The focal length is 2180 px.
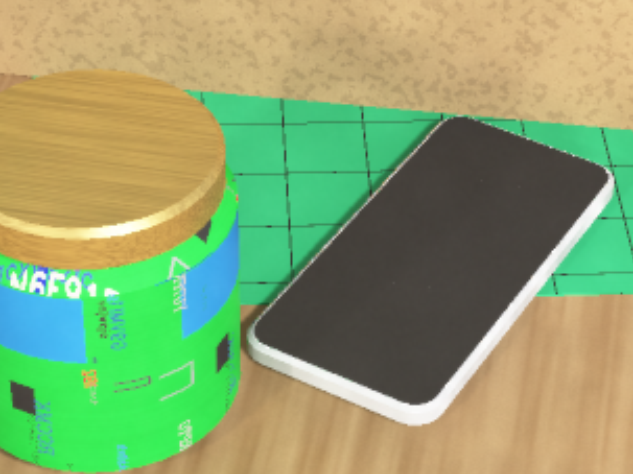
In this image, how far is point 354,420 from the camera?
67.2 cm

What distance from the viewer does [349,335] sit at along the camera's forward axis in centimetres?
68.8

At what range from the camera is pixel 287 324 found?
27.24 inches

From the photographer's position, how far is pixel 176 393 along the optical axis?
25.05 inches

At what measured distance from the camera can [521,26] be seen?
0.76 m

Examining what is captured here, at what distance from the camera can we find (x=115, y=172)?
2.006 ft

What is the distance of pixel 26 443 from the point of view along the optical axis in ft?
2.11

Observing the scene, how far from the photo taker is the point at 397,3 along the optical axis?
764 mm
